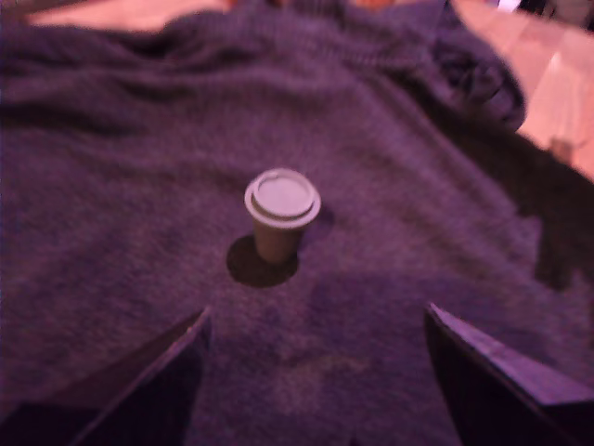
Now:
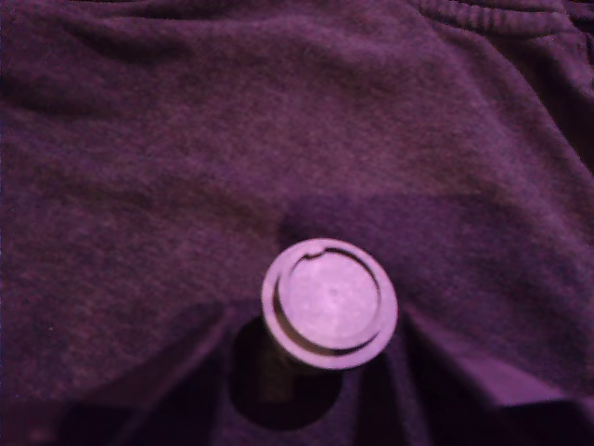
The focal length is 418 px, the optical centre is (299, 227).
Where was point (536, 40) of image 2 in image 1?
[414, 74]
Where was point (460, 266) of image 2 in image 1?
[371, 204]
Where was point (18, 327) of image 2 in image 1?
[99, 241]
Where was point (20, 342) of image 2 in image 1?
[102, 248]
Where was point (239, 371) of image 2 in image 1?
[235, 261]
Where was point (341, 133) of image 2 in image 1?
[292, 135]
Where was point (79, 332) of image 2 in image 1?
[136, 243]
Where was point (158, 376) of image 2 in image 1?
on the gripper
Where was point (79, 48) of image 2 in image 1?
[123, 94]
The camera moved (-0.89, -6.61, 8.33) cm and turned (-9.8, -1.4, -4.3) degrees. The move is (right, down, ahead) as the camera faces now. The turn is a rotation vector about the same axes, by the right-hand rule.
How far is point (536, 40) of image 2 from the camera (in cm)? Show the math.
In image 1: (414, 74)
Lens distortion: small
With the camera's turn undone = (414, 74) rotated by (9.8, 1.4, 4.3) degrees = (450, -4)
Parallax in x = 450 - 536 = -86 px
Pixels from centre = 450 - 299 = 151 px
Depth = (focal length * move right - pixels from centre * move ahead) / parallax = (418 * (-0.89) - 151 * 8.33) / (-86) = (-372.02 - 1257.83) / (-86) = -1629.85 / (-86) = 19.0 cm
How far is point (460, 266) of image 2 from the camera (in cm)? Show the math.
In image 1: (371, 204)
Lens distortion: small
With the camera's turn undone = (371, 204) rotated by (9.8, 1.4, 4.3) degrees = (388, 137)
Parallax in y = 137 - 266 = -129 px
Pixels from centre = 137 - 227 = -90 px
Depth = (focal length * move down - pixels from centre * move ahead) / parallax = (418 * (-6.61) - (-90) * 8.33) / (-129) = (-2762.98 - (-749.7)) / (-129) = -2013.28 / (-129) = 15.6 cm
